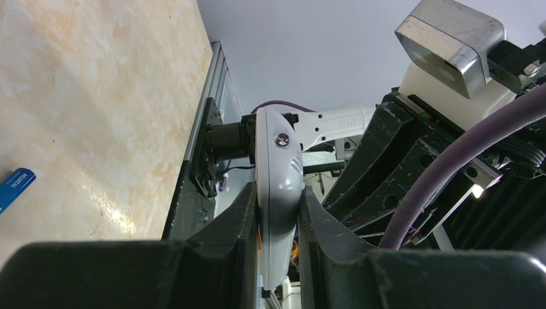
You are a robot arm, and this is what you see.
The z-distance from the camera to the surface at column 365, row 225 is 180 mm.
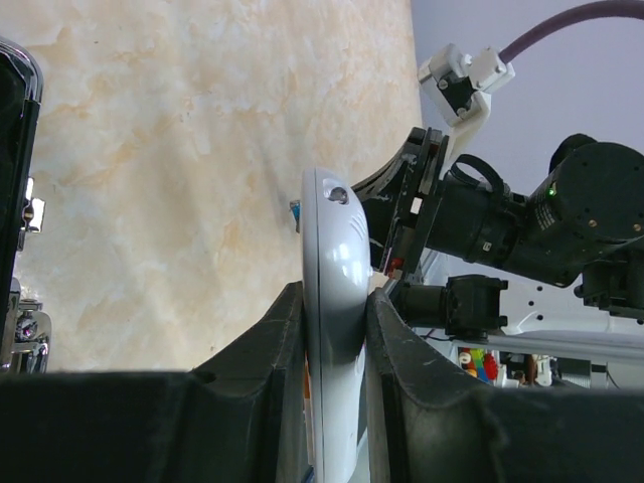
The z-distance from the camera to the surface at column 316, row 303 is 117 mm.
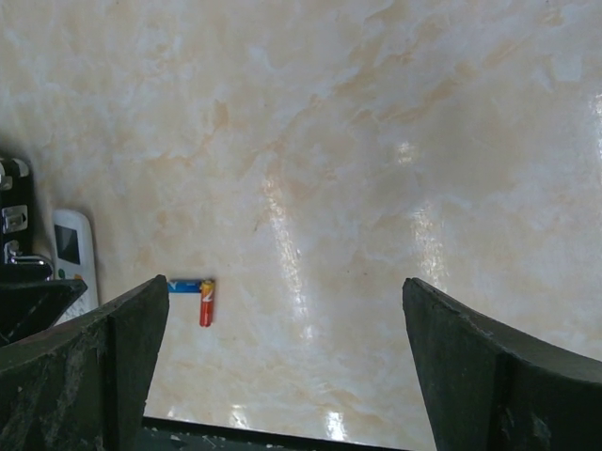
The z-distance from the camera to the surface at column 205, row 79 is 308 mm.
